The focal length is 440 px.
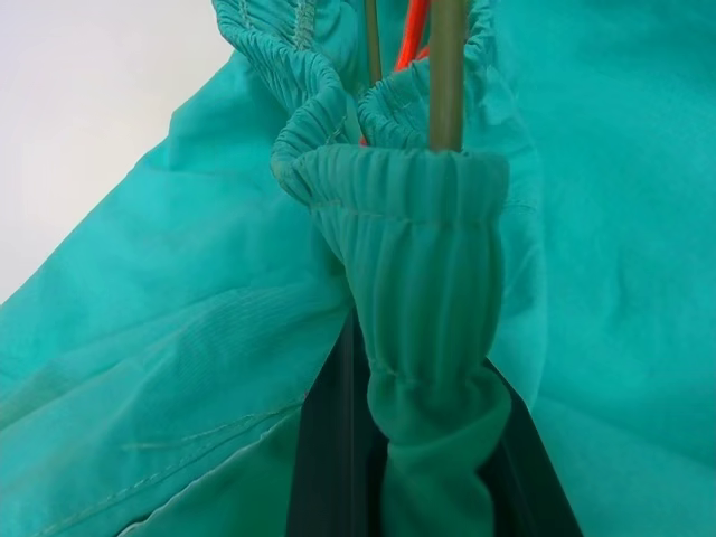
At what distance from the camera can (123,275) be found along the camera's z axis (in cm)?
11.7

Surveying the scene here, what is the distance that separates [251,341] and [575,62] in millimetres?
117

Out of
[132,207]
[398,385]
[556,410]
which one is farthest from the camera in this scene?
[132,207]

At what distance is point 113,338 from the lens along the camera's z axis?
0.359 ft

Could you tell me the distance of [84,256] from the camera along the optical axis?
0.12m

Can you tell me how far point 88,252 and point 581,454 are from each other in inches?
5.21

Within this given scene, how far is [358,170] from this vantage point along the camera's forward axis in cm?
5.8

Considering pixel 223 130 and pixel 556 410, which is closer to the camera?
pixel 556 410

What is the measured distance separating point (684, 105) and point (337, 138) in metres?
0.10

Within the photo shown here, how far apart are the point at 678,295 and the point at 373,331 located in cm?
8.0

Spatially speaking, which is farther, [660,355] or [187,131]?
[187,131]

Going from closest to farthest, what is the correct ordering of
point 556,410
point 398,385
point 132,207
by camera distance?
point 398,385
point 556,410
point 132,207

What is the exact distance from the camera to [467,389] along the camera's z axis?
6.0cm

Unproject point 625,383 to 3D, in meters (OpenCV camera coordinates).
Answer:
(0.057, 0.024, 0.094)

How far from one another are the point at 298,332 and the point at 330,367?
0.03 m

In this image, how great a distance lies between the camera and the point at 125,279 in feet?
0.38

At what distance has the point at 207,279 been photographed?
0.351ft

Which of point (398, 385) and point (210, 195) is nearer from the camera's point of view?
point (398, 385)

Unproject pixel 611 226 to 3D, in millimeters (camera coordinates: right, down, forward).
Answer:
(61, -11, 107)

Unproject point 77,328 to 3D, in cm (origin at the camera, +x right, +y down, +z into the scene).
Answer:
(-7.4, 1.5, 11.5)

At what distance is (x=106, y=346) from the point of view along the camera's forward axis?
0.355ft

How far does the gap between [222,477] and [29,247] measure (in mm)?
142

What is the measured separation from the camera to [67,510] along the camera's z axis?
84mm
